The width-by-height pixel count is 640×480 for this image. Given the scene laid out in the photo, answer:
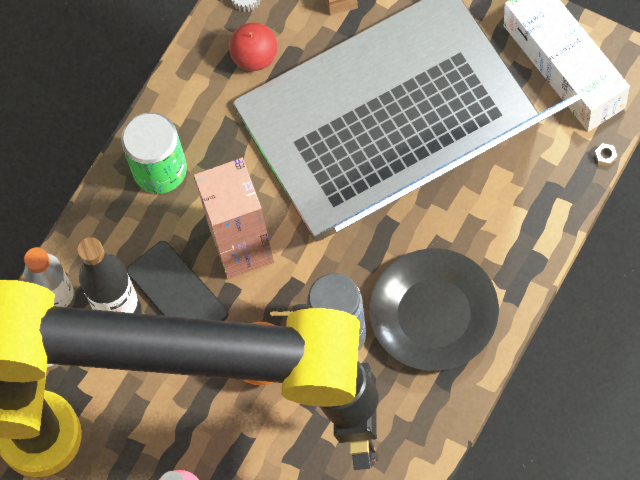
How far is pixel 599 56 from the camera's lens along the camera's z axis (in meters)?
2.642

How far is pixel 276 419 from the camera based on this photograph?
8.394ft

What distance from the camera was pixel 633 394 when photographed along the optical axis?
3242 mm

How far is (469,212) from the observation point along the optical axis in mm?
2646

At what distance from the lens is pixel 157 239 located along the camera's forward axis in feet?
8.724

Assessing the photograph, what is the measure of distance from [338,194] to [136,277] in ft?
0.955

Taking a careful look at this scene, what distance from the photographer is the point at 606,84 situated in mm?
2627

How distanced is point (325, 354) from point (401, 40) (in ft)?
2.228

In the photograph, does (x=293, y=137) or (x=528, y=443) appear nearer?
(x=293, y=137)

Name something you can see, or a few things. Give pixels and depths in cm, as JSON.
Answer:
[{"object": "laptop", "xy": [386, 113], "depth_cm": 269.2}]

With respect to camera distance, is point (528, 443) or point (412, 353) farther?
point (528, 443)

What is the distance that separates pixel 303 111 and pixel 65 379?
1.593 feet

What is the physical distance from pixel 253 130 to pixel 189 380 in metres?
0.359

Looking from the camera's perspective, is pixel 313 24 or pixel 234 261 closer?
pixel 234 261

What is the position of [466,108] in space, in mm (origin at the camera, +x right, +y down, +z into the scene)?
(199, -178, 2688)

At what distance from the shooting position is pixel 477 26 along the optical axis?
2732 millimetres

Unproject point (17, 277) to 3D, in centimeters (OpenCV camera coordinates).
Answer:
(-51.6, 6.4, 338.2)

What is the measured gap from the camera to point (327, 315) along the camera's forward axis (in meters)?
2.211
